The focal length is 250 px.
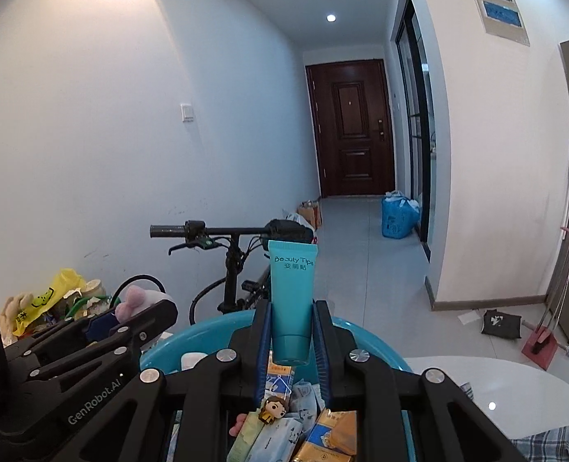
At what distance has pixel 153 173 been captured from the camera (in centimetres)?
93.8

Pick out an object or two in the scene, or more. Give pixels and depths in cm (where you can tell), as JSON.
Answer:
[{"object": "teal tube", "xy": [292, 296], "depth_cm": 11.7}, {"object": "blue bag", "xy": [398, 215], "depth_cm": 227.5}, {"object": "dark brown door", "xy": [350, 125], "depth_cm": 350.1}, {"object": "yellow bag", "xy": [52, 292]}]

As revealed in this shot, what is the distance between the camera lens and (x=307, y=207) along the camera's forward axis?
108.47 inches

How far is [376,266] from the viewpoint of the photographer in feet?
6.410

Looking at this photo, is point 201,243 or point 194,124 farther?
point 194,124

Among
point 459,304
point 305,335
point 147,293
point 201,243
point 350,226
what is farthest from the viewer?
point 350,226

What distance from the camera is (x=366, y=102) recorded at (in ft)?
10.751

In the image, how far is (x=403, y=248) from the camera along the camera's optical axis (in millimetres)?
2150

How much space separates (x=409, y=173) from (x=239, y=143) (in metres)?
2.105

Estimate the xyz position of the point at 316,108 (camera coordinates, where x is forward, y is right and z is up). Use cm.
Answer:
(355.3, 48.1, 188.4)

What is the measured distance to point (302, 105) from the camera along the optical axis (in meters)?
3.082

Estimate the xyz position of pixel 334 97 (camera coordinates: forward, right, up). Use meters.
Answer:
(3.397, 0.750, 2.038)

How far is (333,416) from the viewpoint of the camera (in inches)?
8.39

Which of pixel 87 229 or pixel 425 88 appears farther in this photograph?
pixel 425 88

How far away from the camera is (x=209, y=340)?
0.317 meters

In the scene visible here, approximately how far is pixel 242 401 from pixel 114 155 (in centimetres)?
96.5

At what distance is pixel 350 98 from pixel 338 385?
3966 millimetres

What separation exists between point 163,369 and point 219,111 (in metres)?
1.440
